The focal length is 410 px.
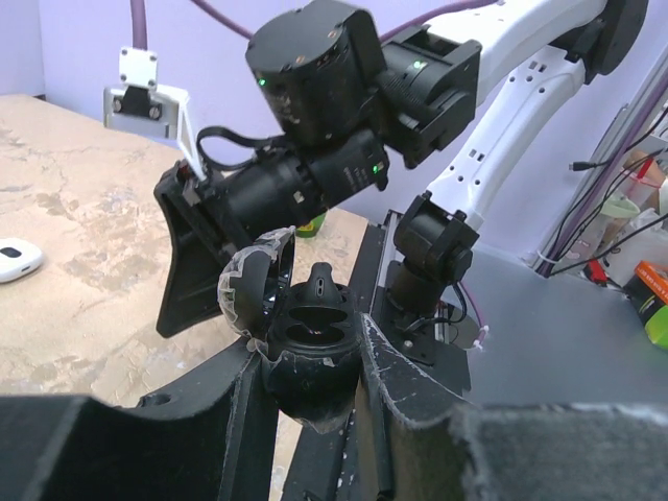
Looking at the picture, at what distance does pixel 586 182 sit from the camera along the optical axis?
2.208ft

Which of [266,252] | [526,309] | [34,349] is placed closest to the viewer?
[266,252]

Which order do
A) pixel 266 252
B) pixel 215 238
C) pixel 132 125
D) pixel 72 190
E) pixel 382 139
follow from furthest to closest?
pixel 72 190 → pixel 382 139 → pixel 215 238 → pixel 132 125 → pixel 266 252

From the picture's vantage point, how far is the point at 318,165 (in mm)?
254

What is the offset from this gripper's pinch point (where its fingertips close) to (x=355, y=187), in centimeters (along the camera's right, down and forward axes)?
(1.8, -6.8, 12.2)

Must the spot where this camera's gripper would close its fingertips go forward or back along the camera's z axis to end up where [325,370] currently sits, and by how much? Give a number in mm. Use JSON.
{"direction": "back", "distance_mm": 42}

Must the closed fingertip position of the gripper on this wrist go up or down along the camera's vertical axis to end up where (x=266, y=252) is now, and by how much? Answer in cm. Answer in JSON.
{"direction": "up", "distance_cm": 2.5}

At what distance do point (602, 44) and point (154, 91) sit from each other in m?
0.399

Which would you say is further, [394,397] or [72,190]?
[72,190]

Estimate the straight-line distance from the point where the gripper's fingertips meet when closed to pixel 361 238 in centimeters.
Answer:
53.5

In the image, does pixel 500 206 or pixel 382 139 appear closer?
pixel 382 139

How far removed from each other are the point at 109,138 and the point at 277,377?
0.759 metres

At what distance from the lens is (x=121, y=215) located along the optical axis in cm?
53.3

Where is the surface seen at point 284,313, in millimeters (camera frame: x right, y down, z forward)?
(-17, 18, 120)

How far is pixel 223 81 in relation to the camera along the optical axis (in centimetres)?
72.9

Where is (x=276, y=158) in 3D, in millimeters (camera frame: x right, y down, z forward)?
(-41, -61, 260)

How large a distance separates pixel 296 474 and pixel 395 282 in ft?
0.866

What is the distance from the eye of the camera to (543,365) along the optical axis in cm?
51.8

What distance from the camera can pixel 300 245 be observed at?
602 millimetres

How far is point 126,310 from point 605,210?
0.764 meters

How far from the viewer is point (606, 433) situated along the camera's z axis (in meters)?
0.032

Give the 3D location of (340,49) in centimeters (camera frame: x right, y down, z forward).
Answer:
(0.0, -10.3, 20.4)

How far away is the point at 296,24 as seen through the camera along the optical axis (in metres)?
0.212

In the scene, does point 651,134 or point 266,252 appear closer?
point 266,252

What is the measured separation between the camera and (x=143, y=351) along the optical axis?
369 millimetres

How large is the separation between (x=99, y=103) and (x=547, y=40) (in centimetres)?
80.9

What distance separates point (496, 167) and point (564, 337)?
0.313 meters
